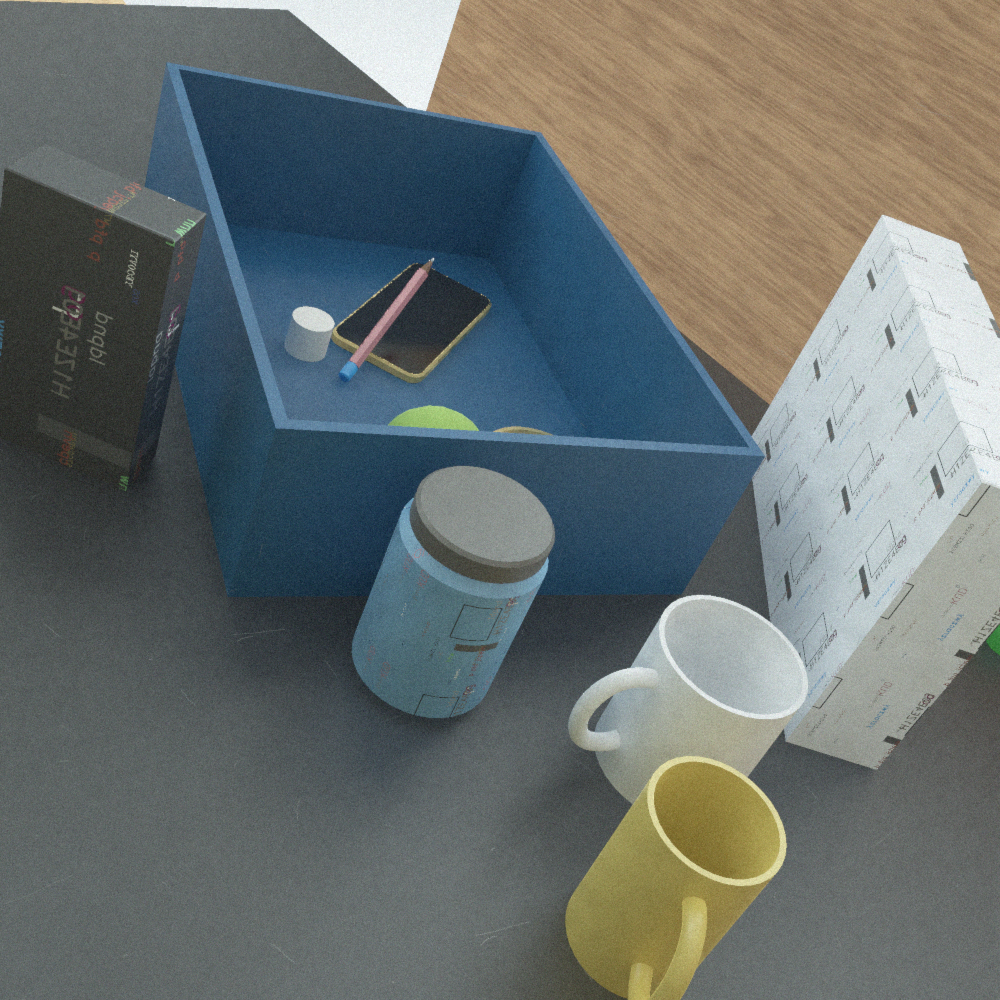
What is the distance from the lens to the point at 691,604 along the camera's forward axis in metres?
0.661

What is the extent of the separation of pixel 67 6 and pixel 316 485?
0.768 m

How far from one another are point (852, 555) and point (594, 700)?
0.675ft

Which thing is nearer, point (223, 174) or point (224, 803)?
point (224, 803)

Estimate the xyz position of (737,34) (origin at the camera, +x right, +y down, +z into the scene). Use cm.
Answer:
(24.6, -48.2, 127.5)

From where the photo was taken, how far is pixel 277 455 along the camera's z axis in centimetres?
61.2

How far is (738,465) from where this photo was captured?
733 millimetres

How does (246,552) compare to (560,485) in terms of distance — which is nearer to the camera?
(246,552)

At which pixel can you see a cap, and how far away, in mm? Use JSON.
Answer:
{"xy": [309, 334], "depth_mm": 842}

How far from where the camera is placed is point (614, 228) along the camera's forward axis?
1.447 metres

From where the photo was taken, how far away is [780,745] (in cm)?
73.0

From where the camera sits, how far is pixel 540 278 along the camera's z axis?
0.977 meters

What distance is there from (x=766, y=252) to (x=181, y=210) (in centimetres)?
82.6

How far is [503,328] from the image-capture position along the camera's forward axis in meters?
0.981

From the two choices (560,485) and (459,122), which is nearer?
(560,485)

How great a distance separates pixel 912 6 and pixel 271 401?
83.3 centimetres

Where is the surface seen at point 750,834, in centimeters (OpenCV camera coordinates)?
(11.4, 15.2, 56.1)

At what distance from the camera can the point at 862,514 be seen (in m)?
0.730
